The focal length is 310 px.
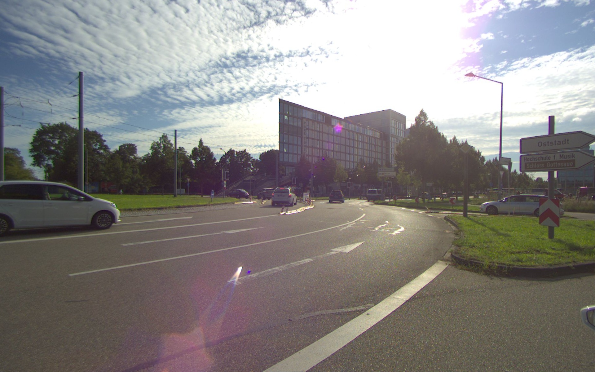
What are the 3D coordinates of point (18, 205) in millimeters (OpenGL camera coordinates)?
(-7623, -458, -8271)

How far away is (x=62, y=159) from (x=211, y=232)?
83.4m

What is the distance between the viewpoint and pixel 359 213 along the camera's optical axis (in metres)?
16.9

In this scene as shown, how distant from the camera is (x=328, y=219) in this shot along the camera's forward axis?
13.8 meters

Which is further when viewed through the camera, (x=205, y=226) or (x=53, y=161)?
(x=53, y=161)

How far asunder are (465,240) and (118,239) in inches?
347

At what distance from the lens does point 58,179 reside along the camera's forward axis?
72.6 metres

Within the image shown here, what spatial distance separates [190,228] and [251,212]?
20.3 ft

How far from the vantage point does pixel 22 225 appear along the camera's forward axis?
832 centimetres

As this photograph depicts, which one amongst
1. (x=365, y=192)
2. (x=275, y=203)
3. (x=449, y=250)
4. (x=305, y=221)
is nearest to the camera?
(x=449, y=250)

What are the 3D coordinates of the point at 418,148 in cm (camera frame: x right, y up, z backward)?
(1894, 610, -4851)

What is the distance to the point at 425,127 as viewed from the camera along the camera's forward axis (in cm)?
4957

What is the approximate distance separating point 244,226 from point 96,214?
4626mm

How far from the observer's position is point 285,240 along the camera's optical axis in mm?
8118

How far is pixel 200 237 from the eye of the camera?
27.1 feet

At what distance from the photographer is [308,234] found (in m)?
9.22

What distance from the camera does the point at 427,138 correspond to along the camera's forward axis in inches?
1893

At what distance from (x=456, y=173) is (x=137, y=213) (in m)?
58.1

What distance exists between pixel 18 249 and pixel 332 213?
42.1 feet

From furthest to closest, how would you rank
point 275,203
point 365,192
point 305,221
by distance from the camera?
point 365,192
point 275,203
point 305,221

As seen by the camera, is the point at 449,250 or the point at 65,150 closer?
the point at 449,250

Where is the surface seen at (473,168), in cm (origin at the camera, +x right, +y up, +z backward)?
(3613, 388, -6348)

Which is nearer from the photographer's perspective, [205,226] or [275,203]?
[205,226]
